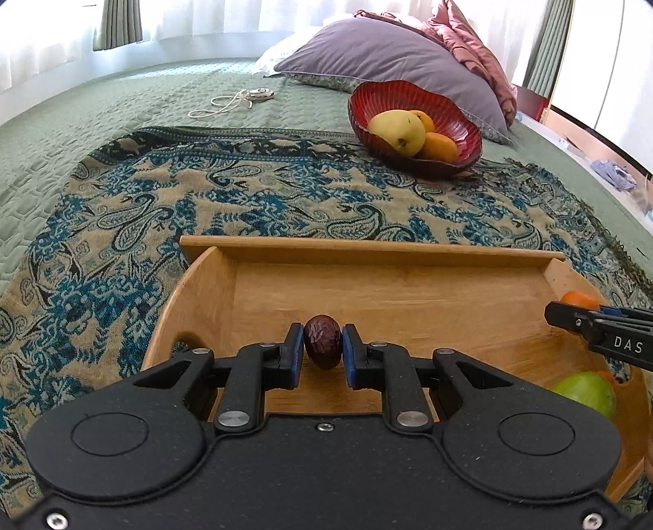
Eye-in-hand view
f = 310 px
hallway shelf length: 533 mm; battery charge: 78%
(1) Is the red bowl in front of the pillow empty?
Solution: No, there is yellow and orange fruit in it.
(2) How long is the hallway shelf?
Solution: The hallway shelf is 533 mm long.
(3) What's the z-distance of the wooden tray located at [367, 249] from the camera? (Unit: cm)
Solution: 22.0
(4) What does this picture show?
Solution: A black gripper holds a dark red, wrinkled date above a wooden tray on a bed with a patterned cloth, with a red bowl of fruit and a purple pillow behind it.
(5) How far does the dark wrinkled date located at [323, 341] lie from the point of view of this shot? (Unit: cm)
Solution: 14.1
(6) The dark wrinkled date located at [323, 341] from the wooden tray located at [367, 249], distance? (Unit: cm)
Solution: 9.7
